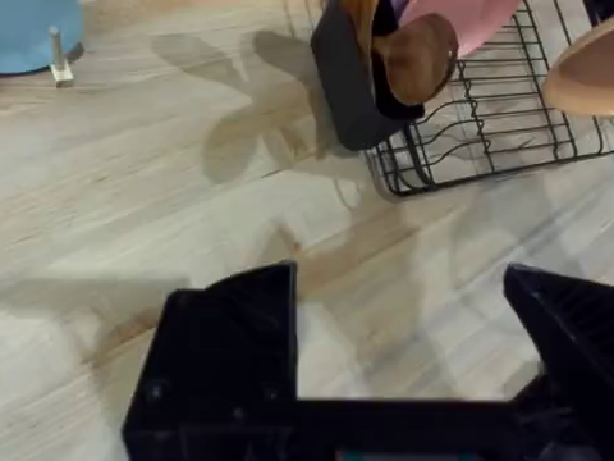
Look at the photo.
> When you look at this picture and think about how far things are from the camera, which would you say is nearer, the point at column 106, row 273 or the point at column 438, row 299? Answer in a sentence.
Out of the point at column 106, row 273 and the point at column 438, row 299, closest to the camera is the point at column 106, row 273.
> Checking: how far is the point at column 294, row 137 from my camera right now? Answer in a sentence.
From where the picture was taken, the point at column 294, row 137 is about 536mm away.
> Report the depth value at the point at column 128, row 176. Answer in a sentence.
From the lens, the point at column 128, row 176 is about 448mm away.
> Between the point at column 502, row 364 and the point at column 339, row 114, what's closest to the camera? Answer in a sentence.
Comparing how far the point at column 502, row 364 and the point at column 339, row 114 are from the camera, the nearer is the point at column 339, row 114.
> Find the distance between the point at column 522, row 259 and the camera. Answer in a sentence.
Measured from the camera, the point at column 522, row 259 is 652mm away.
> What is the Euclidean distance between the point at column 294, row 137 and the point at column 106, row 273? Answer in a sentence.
The distance from the point at column 294, row 137 to the point at column 106, row 273 is 250mm.
